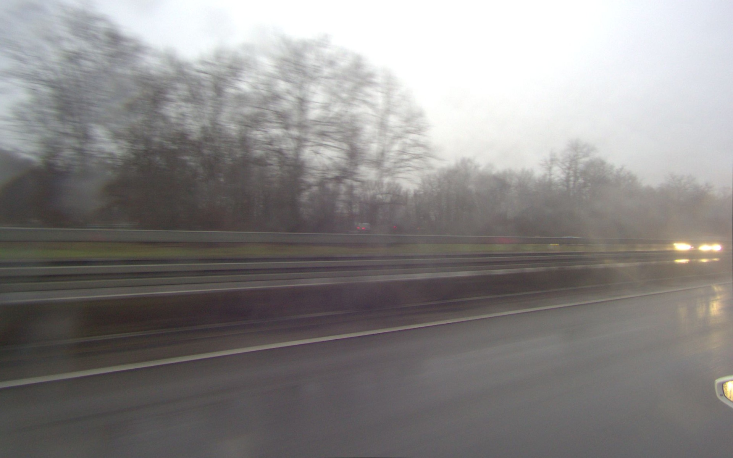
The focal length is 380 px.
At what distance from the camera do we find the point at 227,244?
21.4ft

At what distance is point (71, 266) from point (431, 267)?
21.4 ft

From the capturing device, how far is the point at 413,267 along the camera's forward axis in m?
8.35

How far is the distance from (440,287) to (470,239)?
2.19 meters

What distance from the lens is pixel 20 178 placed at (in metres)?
5.17

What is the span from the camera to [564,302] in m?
8.15

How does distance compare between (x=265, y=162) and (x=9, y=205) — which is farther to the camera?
(x=265, y=162)

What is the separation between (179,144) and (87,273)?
29.0 metres

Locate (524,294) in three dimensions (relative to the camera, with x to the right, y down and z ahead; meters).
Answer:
(3.67, 1.42, 8.91)

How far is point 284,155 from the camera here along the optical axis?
28910 mm

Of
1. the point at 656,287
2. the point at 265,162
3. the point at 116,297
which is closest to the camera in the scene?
the point at 116,297

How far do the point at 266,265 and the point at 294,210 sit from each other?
27030 millimetres

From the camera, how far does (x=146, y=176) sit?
2390cm

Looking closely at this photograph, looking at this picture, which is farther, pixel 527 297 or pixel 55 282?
pixel 527 297

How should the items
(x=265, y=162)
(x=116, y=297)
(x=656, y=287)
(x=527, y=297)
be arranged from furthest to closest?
(x=265, y=162) > (x=656, y=287) > (x=527, y=297) > (x=116, y=297)

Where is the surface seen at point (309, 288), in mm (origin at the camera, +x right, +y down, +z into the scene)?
(-1234, 1127, 7736)

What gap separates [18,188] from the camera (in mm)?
5143

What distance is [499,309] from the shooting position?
7.08 m

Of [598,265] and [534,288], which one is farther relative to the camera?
[598,265]

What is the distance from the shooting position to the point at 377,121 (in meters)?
1.34

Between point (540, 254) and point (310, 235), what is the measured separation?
7.22 metres

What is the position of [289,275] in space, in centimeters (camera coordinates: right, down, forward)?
(-147, 78, 691)

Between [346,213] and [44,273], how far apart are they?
124 feet
